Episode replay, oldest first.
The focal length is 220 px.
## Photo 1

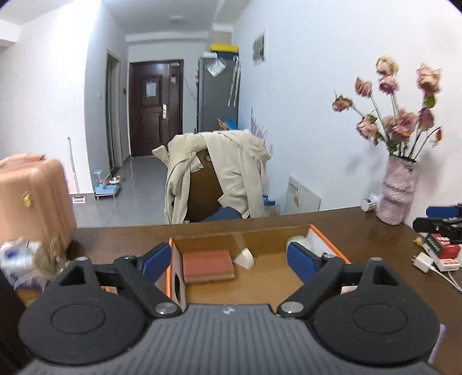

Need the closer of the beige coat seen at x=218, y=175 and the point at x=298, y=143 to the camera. the beige coat seen at x=218, y=175
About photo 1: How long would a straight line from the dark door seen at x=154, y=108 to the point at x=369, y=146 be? 437 cm
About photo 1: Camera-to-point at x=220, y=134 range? 111 cm
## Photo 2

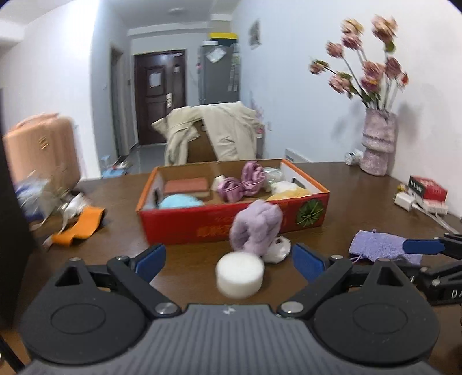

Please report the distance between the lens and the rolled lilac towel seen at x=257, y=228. 27 cm
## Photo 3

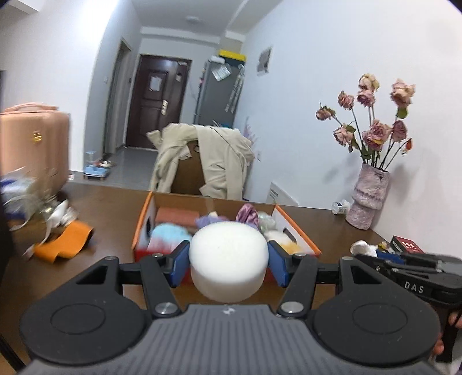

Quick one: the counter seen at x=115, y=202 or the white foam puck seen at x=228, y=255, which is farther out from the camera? the counter
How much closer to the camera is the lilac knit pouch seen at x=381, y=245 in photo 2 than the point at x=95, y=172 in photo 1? 211 cm
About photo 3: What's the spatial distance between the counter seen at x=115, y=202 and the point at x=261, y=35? 282 cm
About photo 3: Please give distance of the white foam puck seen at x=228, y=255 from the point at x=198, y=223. 32 cm
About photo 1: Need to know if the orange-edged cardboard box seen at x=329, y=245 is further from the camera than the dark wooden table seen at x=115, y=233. no
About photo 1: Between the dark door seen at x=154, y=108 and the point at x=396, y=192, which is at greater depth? the dark door seen at x=154, y=108
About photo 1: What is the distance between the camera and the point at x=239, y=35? 256 cm
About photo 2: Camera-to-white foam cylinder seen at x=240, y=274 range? 25 cm
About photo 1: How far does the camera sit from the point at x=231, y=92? 280 cm
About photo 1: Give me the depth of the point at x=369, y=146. 82 cm
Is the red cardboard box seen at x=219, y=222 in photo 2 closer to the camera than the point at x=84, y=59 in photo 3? yes
